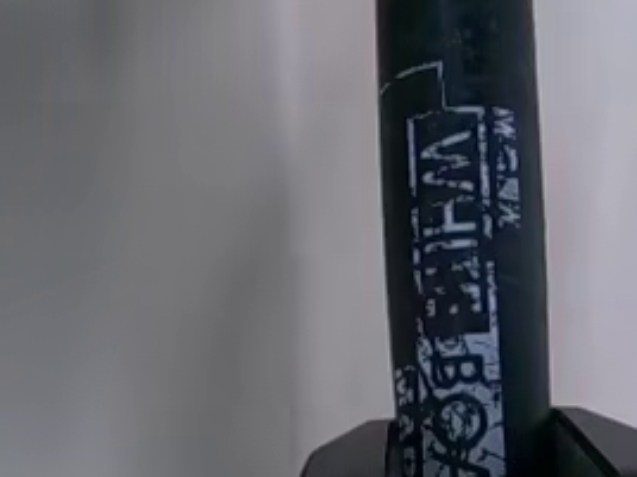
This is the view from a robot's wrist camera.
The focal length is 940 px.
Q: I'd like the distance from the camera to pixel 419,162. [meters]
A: I'd say 0.095 meters.
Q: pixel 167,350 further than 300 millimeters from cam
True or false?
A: False
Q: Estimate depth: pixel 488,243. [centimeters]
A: Estimated at 9.1 centimeters.
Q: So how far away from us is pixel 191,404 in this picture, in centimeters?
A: 13.2 centimeters from the camera.
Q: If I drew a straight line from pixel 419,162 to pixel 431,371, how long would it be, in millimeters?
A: Roughly 21 millimeters in a straight line.
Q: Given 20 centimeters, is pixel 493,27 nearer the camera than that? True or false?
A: True
